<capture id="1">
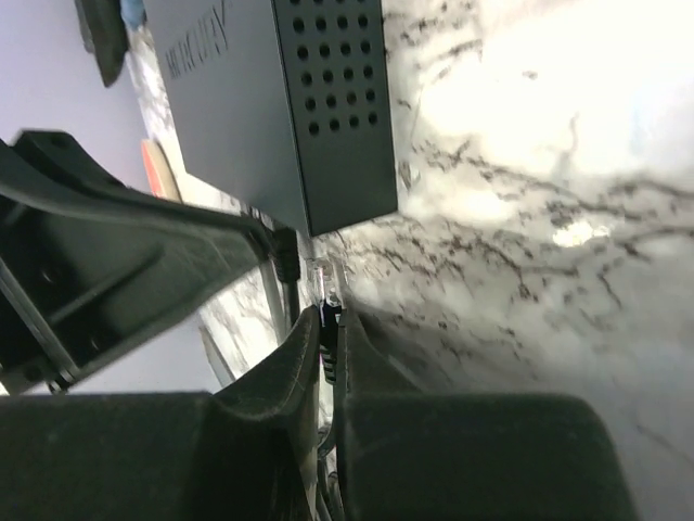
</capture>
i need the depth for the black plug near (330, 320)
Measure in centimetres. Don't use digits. thirteen centimetres
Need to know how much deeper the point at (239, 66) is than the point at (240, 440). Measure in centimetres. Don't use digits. seven centimetres
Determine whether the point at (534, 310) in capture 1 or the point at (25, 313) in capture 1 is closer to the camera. the point at (534, 310) in capture 1
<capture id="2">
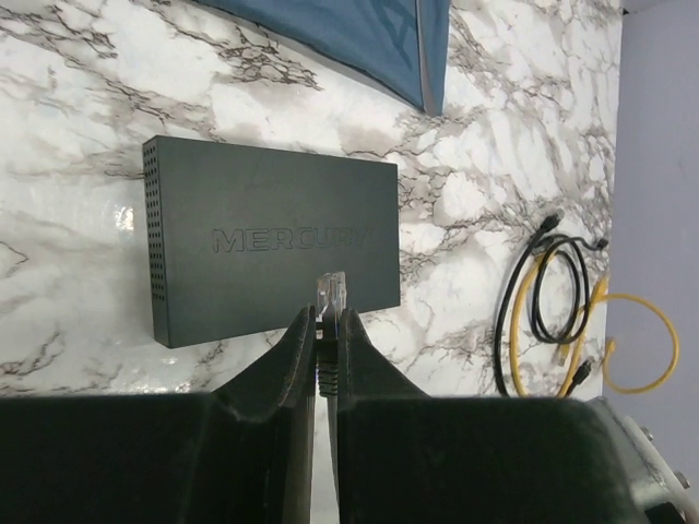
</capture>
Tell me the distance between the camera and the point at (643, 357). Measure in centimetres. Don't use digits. sixty-three centimetres
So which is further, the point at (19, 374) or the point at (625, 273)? the point at (625, 273)
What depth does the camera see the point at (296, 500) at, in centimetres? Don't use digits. seven centimetres
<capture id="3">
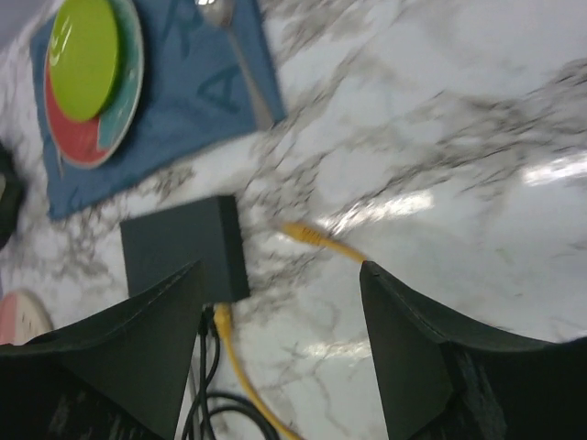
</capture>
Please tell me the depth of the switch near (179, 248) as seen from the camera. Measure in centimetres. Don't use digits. thirty-five centimetres
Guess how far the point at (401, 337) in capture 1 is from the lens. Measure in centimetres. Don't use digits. thirteen centimetres
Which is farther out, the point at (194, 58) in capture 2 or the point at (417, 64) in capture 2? the point at (417, 64) in capture 2
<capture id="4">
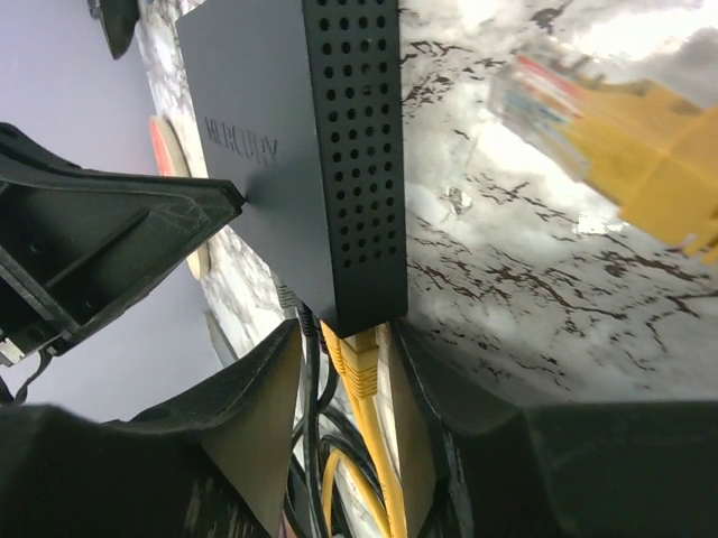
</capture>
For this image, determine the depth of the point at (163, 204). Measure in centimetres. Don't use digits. eighteen centimetres
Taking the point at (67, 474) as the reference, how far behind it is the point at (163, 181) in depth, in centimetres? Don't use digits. fourteen centimetres
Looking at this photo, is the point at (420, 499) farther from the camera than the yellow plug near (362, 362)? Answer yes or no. no
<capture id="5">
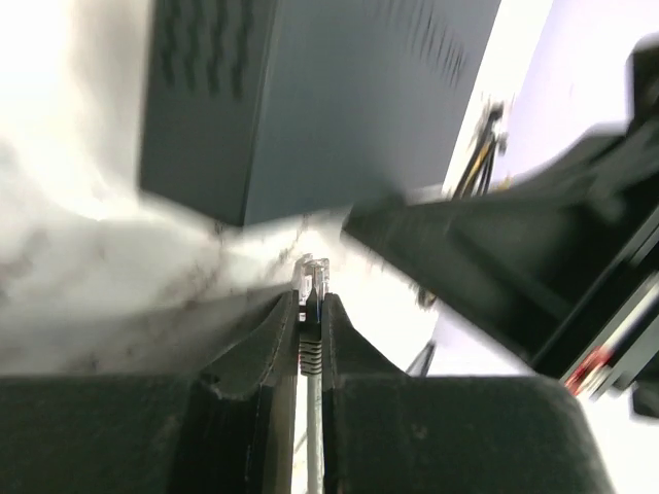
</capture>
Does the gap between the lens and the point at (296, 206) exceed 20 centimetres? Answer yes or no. no
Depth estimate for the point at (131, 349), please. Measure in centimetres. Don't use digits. nine centimetres
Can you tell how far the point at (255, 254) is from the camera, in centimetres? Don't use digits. twelve centimetres
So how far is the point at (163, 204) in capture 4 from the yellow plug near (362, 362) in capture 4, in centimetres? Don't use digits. ten centimetres
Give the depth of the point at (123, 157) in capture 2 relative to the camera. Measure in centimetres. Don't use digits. twenty-one centimetres
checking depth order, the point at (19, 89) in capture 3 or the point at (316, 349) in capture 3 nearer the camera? the point at (316, 349) in capture 3
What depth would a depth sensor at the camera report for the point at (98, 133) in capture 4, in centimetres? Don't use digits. fifty-nine centimetres
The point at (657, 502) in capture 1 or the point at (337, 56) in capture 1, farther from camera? the point at (337, 56) in capture 1
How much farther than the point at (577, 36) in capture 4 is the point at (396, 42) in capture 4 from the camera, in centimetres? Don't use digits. four centimetres
